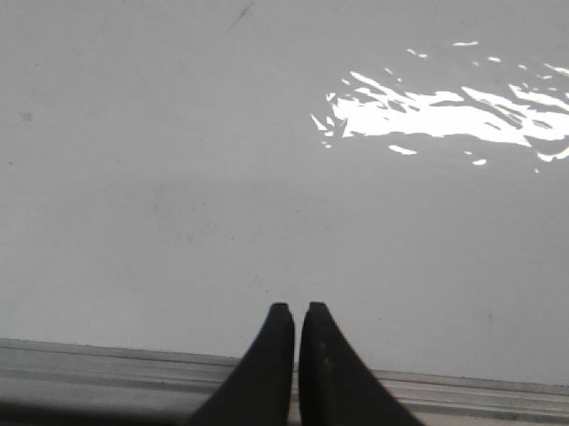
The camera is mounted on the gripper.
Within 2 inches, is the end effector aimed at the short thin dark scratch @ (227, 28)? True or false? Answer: False
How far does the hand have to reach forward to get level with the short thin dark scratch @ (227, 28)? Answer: 0.104 meters
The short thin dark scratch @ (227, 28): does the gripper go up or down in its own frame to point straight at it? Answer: Up
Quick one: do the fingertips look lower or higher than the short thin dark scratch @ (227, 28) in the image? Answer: Lower
